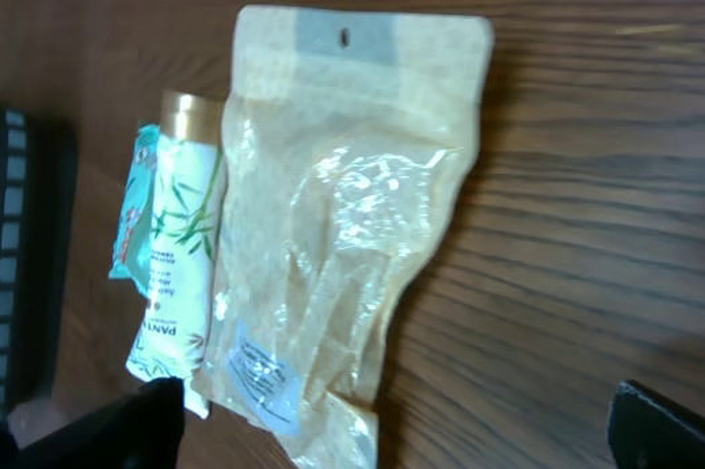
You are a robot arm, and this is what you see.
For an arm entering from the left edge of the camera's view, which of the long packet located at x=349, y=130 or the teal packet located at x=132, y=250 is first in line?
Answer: the teal packet
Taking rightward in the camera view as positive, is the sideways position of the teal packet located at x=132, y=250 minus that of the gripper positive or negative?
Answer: negative
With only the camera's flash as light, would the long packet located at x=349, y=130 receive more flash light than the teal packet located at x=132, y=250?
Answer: yes
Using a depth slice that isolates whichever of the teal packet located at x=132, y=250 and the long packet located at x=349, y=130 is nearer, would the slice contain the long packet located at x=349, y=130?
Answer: yes
